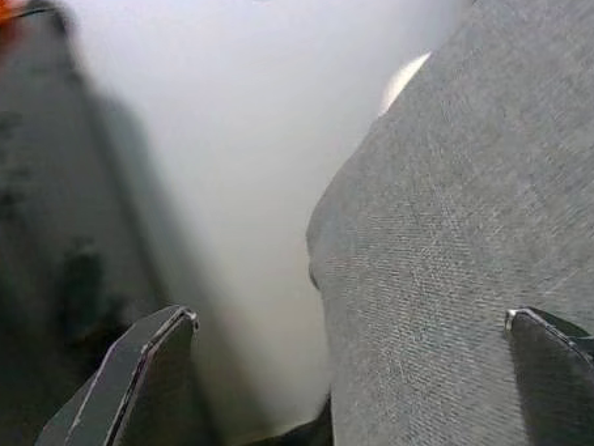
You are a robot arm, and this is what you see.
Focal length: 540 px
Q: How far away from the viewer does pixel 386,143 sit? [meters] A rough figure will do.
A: 0.20
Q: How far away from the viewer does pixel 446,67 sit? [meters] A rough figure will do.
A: 0.18
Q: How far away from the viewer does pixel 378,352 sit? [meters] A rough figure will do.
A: 0.15
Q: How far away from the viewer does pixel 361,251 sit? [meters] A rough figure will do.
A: 0.18
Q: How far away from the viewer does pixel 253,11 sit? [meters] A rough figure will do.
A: 0.51
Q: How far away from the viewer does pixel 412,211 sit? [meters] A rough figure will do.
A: 0.16
